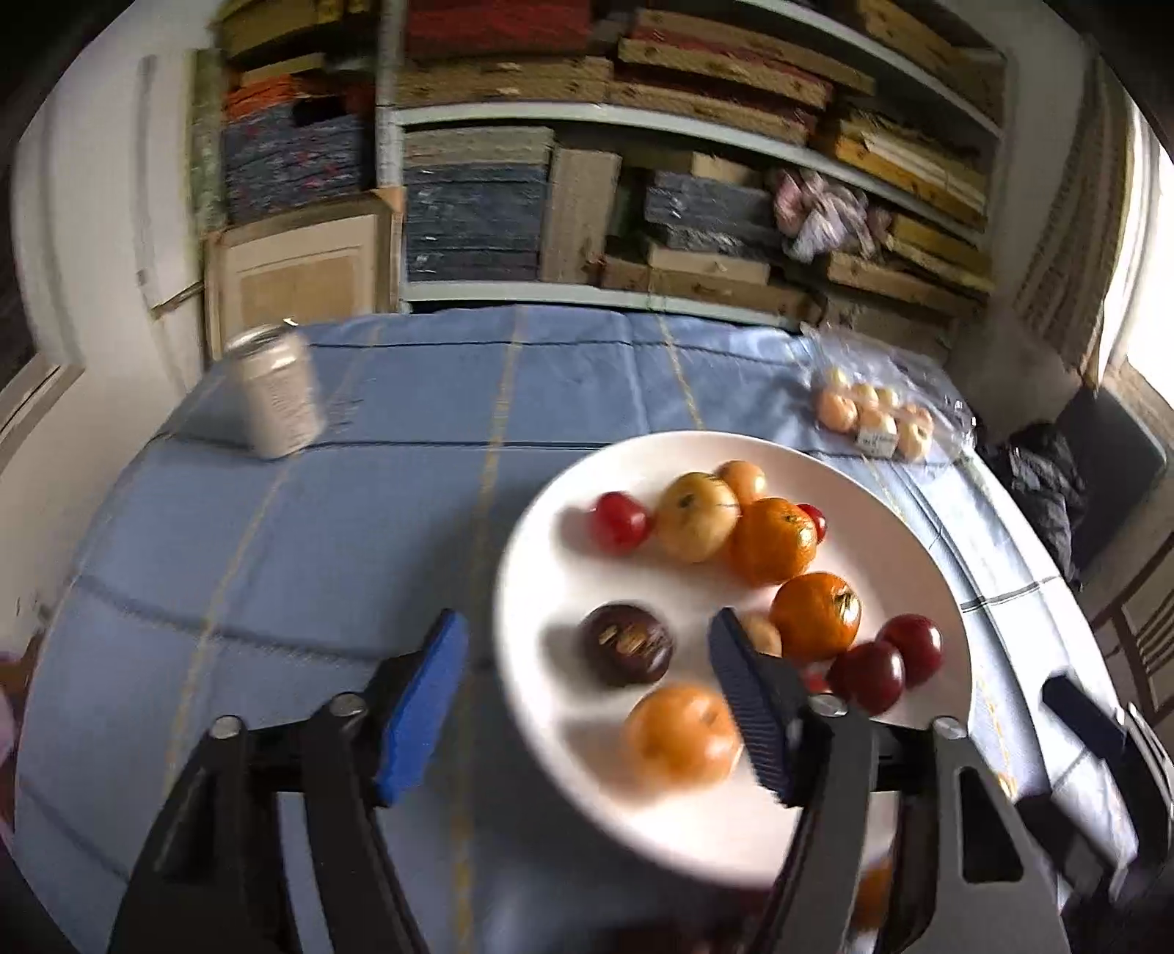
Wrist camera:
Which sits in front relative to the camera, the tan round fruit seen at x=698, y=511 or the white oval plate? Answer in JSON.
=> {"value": "white oval plate"}
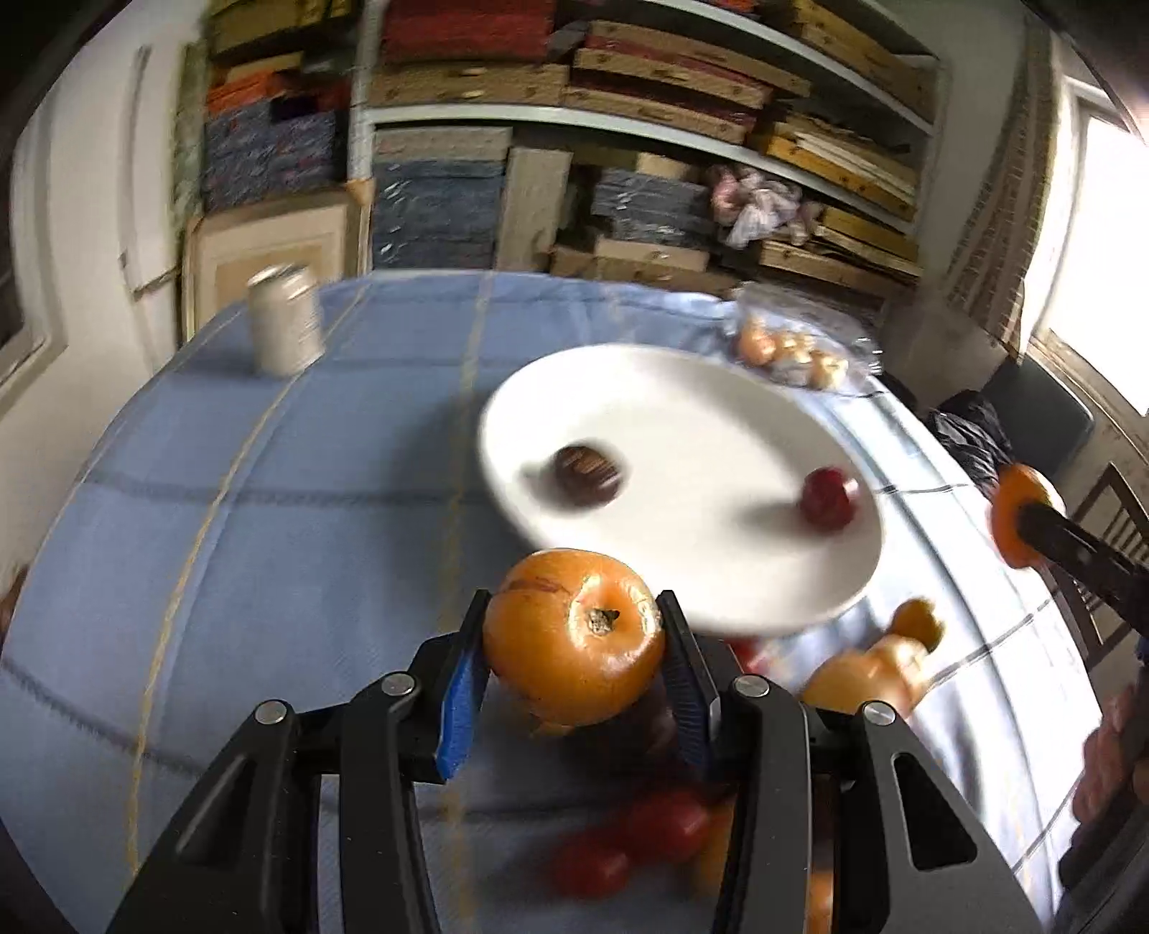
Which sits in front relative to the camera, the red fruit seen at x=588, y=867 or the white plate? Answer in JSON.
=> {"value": "red fruit"}
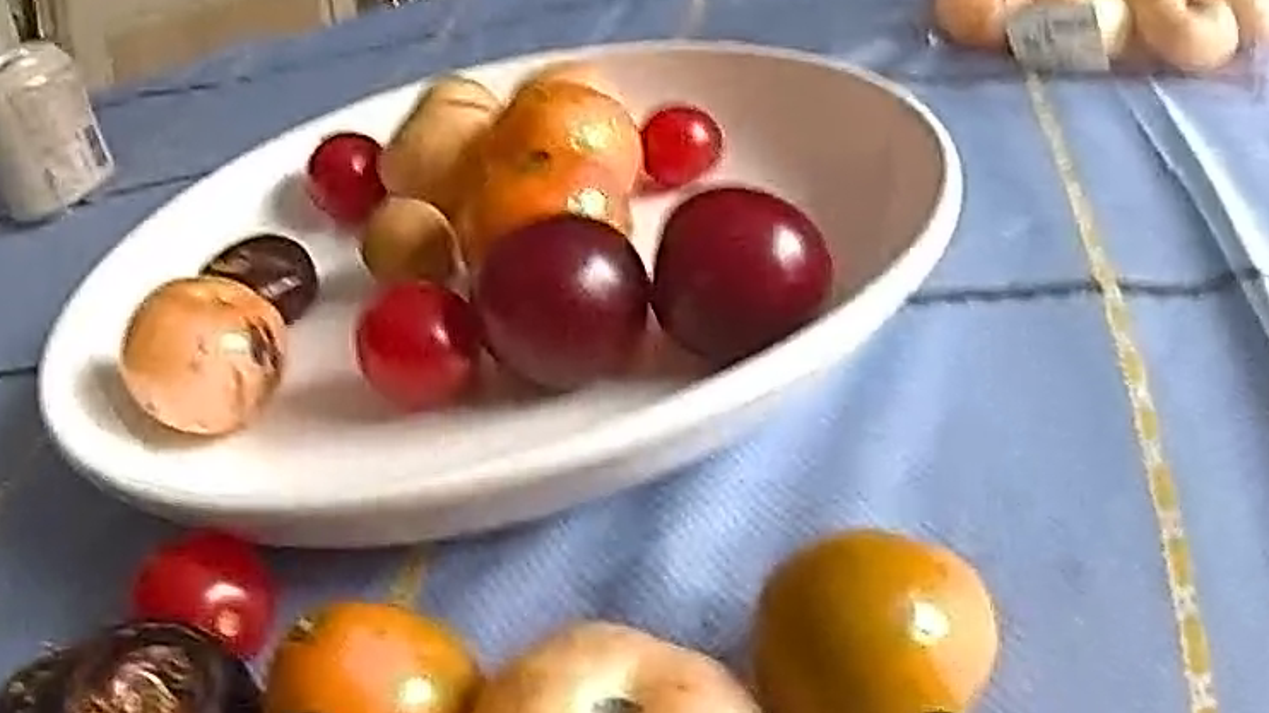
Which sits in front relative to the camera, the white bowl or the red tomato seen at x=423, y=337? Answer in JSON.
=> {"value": "white bowl"}
